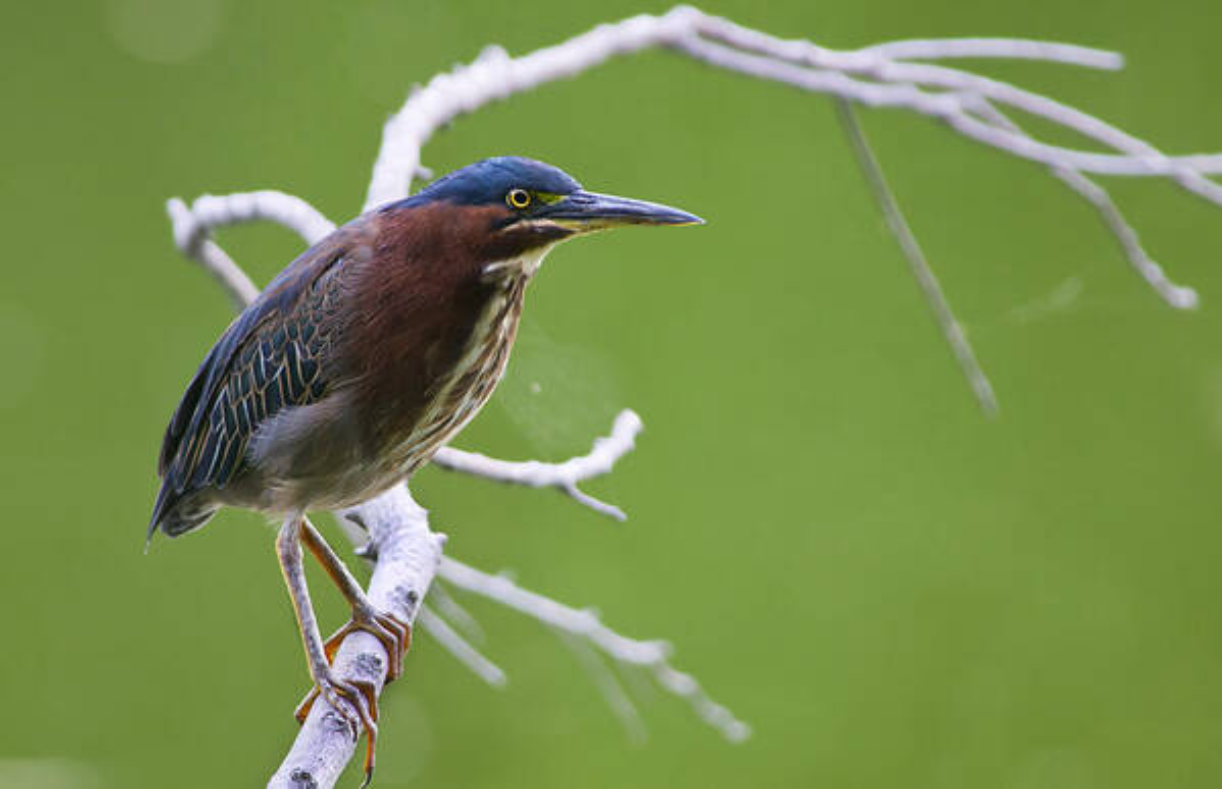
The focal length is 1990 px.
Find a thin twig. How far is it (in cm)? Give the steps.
Position in the image: (919, 264)
Endpoints: (837, 100), (996, 414)
Size in pixels = √((996 - 837)² + (414 - 100)²) = 352 px
Actual size ≈ 18.6 cm
Depth = focal length × actual size / size in pixels = 1990 × 18.6 / 352 = 105.2 cm
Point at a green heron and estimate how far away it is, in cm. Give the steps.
Position in the image: (370, 372)
Endpoints: (149, 537), (529, 164)
Size in pixels = √((529 - 149)² + (537 - 164)²) = 532 px
Actual size ≈ 24.3 cm
Depth = focal length × actual size / size in pixels = 1990 × 24.3 / 532 = 90.9 cm
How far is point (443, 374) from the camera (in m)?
0.901
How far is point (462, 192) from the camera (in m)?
0.884
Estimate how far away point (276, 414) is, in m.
0.938
